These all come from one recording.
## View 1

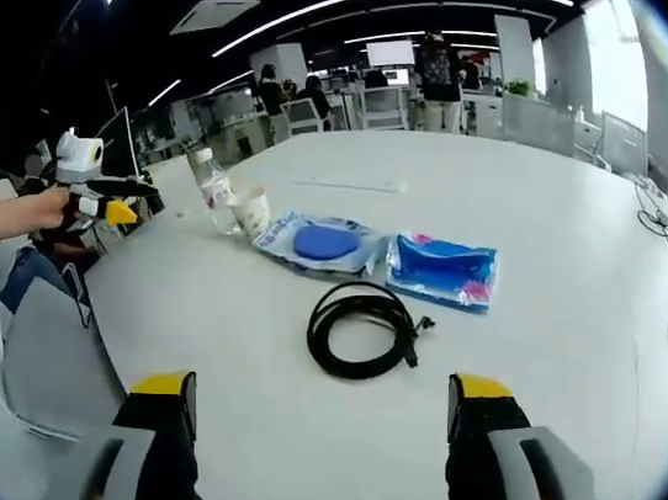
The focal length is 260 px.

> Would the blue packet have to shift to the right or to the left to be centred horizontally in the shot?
left
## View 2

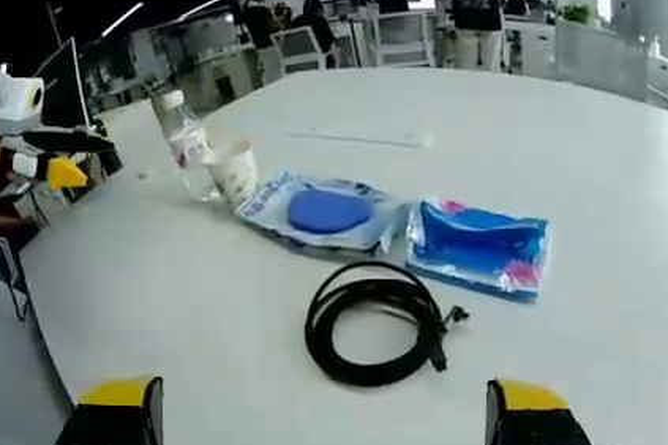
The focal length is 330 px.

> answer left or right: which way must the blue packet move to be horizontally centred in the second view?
left
